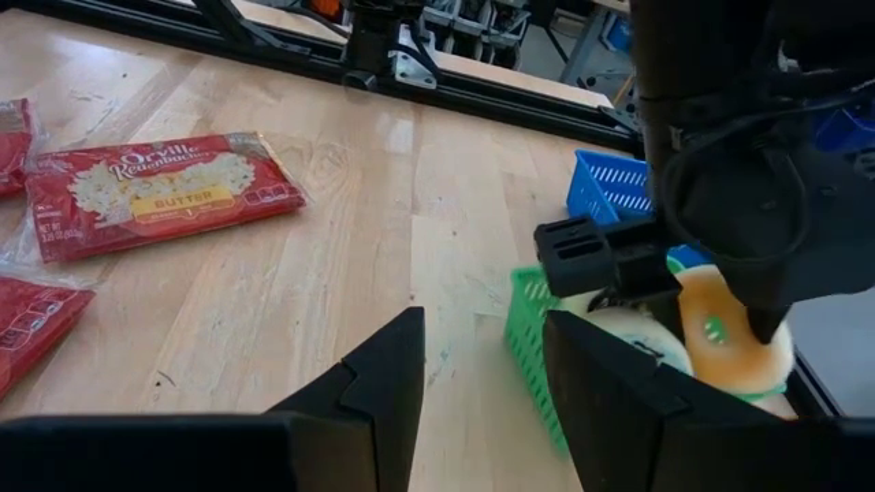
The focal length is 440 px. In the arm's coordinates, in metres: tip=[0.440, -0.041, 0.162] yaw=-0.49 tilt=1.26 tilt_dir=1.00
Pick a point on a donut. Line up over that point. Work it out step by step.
Donut: pixel (733, 342)
Where the gripper would land: below the picture
Gap right in the picture ≈ 0.184 m
Gap up in the picture ≈ 0.090 m
Picture right, in the arm's axes = (cos(yaw), sin(yaw)) = (cos(-0.49), sin(-0.49)) = (0.882, -0.471)
Picture up, in the arm's axes = (-sin(yaw), cos(yaw)) = (0.471, 0.882)
Move = gap right × picture right + gap up × picture up = 0.184 × (0.882, -0.471) + 0.090 × (0.471, 0.882) = (0.205, -0.007) m
New position = tip + move = (0.440, -0.041) + (0.205, -0.007) = (0.645, -0.048) m
Length of the move = √(0.205² + (-0.007)²) = 0.205 m
Lined up already (within 0.02 m)? 0.205 ≥ 0.02, so no
